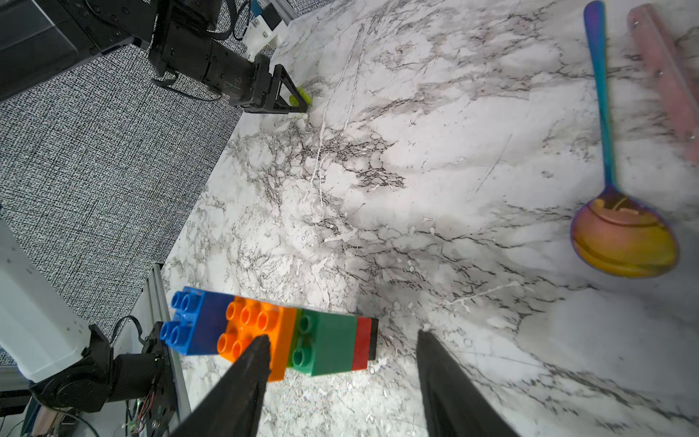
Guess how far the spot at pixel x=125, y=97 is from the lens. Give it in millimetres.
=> Estimated at 567 millimetres.
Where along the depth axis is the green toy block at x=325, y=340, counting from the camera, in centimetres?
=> Roughly 14.6 centimetres.
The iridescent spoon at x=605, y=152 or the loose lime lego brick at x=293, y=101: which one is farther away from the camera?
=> The loose lime lego brick.
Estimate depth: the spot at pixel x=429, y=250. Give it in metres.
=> 0.217 metres.
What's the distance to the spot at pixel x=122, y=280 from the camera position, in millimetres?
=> Its depth is about 651 millimetres.
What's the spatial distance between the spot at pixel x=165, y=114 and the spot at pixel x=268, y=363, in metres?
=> Straight line: 0.729 metres.
